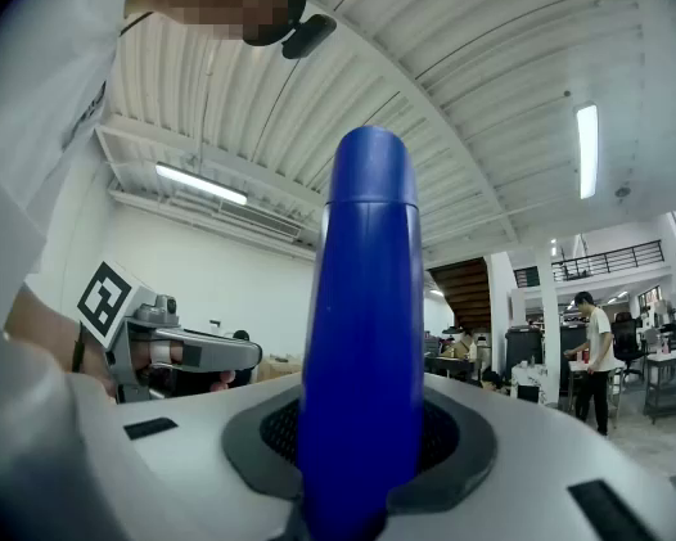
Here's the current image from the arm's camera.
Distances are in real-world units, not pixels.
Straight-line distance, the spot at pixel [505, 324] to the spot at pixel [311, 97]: 4.50 m.
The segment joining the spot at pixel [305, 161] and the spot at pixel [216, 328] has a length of 2.86 m.
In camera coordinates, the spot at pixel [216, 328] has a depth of 2.94 m.
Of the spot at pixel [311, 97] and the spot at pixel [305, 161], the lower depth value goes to the spot at pixel [311, 97].
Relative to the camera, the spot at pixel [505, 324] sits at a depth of 2.84 m.
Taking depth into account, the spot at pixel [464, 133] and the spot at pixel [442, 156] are 0.33 m apart.
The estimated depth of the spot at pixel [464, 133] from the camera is 1.27 m.
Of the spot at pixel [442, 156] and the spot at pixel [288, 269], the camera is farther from the spot at pixel [288, 269].
